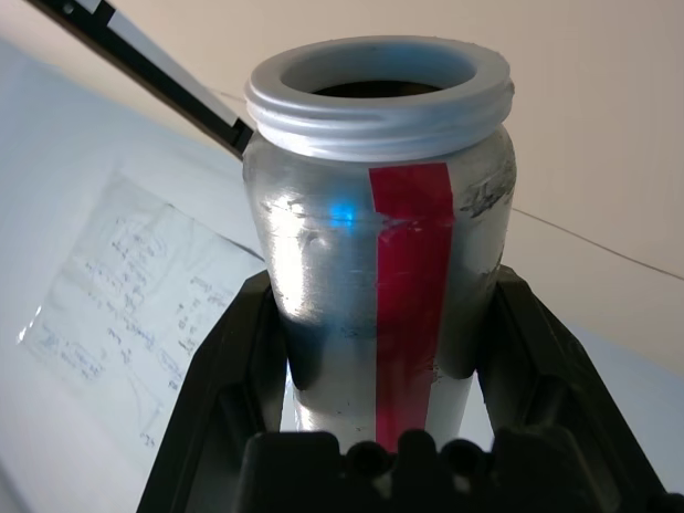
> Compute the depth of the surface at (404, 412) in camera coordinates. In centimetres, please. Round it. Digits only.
9
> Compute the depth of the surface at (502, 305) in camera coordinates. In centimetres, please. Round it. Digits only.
9
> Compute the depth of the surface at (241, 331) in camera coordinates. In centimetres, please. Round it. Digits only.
9
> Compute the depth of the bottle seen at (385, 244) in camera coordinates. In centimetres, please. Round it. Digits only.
7
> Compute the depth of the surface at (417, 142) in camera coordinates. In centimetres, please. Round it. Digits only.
7
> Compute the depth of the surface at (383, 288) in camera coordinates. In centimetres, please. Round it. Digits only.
8
